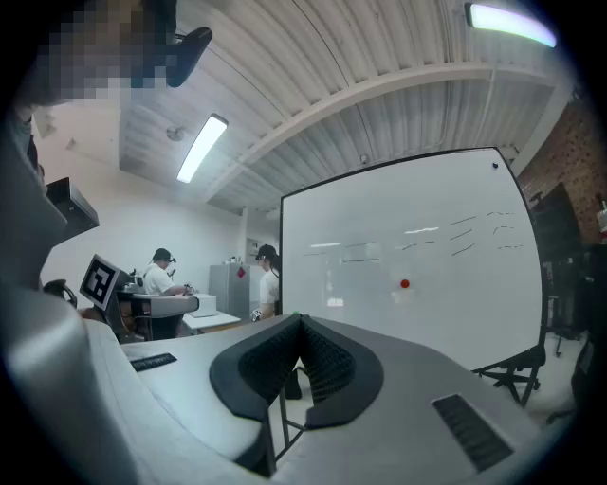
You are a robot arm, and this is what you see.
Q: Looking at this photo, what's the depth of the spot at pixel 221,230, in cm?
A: 317.4
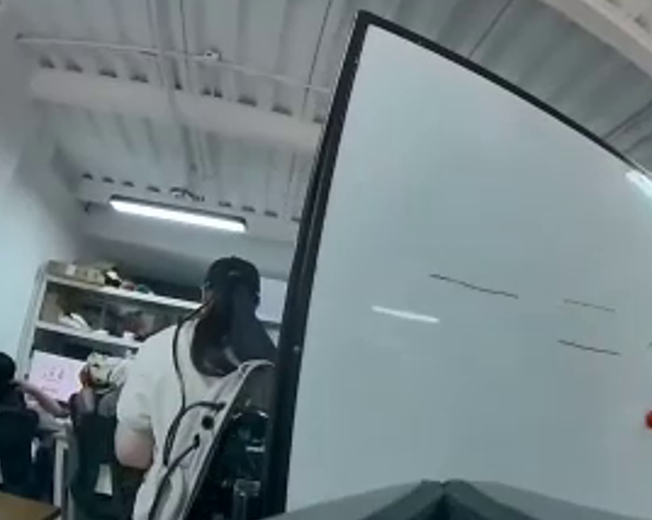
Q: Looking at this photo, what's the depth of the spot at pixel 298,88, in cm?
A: 256.2
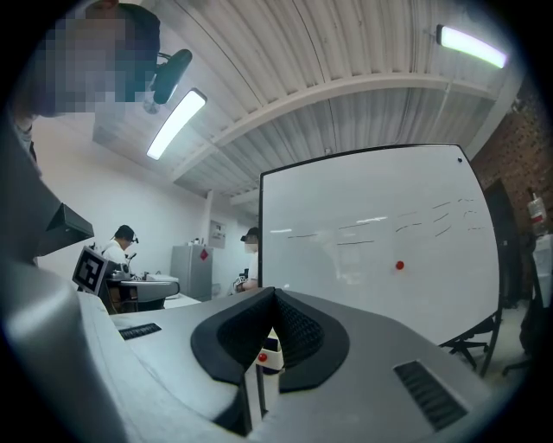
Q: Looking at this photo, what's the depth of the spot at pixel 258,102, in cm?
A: 138.6
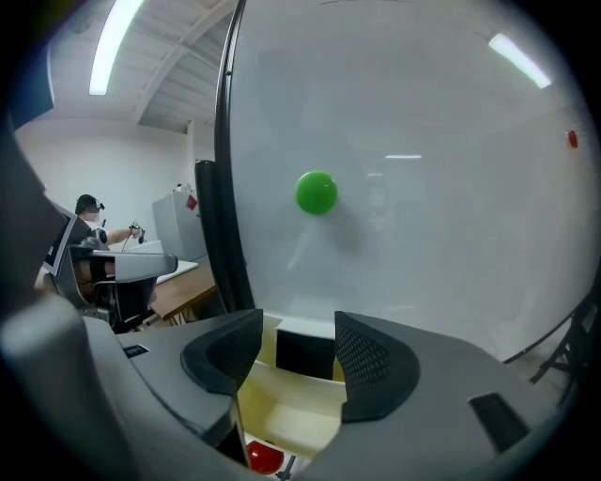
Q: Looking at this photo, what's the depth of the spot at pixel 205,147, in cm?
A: 222.2
